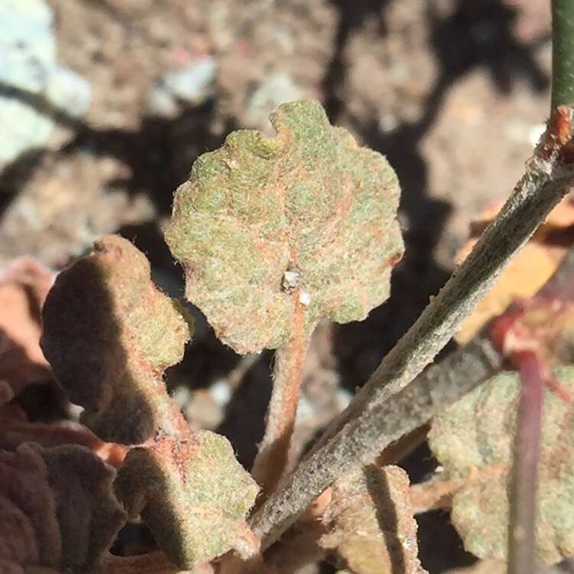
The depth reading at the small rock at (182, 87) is 130 millimetres.
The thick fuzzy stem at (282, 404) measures 2 millimetres across.
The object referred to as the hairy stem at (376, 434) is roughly 16 millimetres long.
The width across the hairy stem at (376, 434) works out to 2 millimetres.
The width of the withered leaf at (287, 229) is 14 millimetres.
